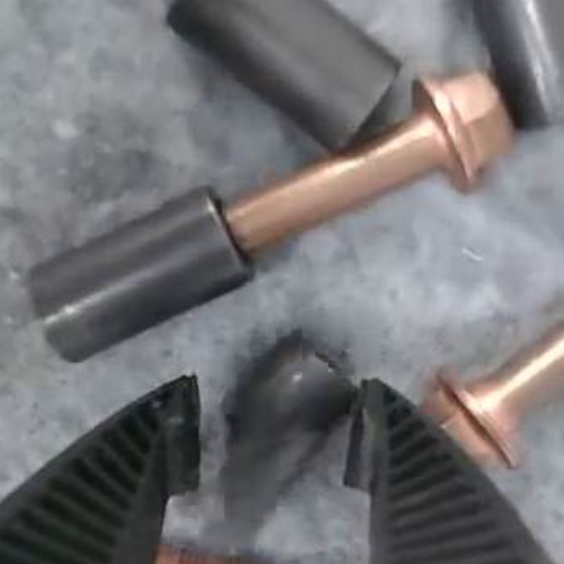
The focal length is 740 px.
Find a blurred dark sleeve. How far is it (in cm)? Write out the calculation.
Location: (282, 425)
Edges: (222, 408), (305, 472)
Size in the image = sqrt((305 - 222)^2 + (472 - 408)^2) = 105 px
True size ≈ 2.0 cm
Distance from the camera = focal length * true size / size in the image = 740 * 2.0 / 105 = 14.1 cm
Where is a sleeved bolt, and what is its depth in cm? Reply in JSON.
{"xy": [218, 244], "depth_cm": 12.5}
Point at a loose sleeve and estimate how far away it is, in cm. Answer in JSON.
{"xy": [285, 41], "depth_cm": 11.6}
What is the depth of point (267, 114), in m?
0.131
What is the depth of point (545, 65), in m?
0.120
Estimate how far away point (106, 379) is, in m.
0.142
